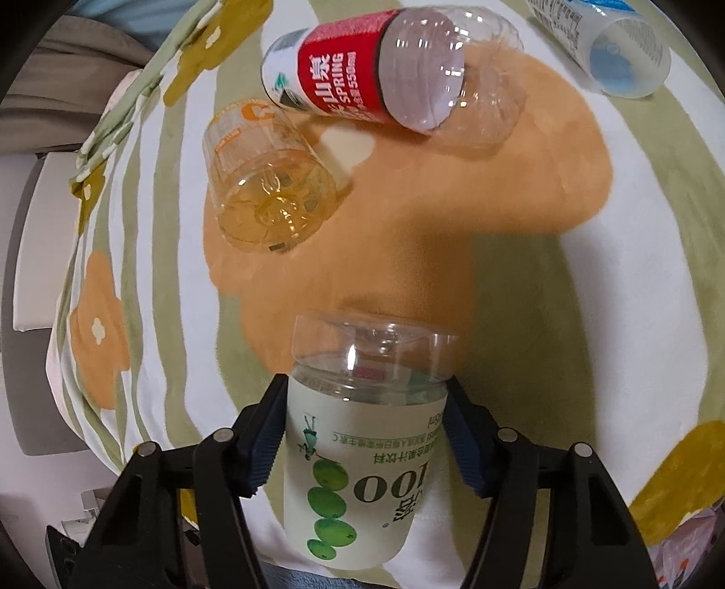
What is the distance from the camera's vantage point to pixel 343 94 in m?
0.09

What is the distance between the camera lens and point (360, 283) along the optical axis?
0.13m

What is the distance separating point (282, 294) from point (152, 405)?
0.27m

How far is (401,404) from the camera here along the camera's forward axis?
0.266 feet

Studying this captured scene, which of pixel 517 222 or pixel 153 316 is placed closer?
pixel 517 222

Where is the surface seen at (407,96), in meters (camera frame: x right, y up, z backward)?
(0.017, 0.080, -0.082)

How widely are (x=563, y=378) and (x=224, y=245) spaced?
8.38 inches

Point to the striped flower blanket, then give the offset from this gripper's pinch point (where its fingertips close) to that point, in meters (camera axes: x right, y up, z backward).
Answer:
(567, 317), offset (0.081, 0.033, 0.038)

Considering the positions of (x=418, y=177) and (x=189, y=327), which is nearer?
(x=418, y=177)

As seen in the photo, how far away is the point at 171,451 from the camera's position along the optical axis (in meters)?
0.07

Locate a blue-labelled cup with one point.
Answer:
(607,50)

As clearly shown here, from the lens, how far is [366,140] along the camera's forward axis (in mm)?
125

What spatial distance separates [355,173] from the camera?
5.08 inches

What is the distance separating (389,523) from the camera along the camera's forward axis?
83mm

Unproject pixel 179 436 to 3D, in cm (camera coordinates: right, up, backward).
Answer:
(-19.3, -13.5, -22.3)

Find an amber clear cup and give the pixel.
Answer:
(268, 186)

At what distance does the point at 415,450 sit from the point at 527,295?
74 mm

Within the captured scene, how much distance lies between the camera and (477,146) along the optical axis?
0.10 m

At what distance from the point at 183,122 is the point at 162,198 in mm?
106

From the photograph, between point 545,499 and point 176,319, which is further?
point 176,319
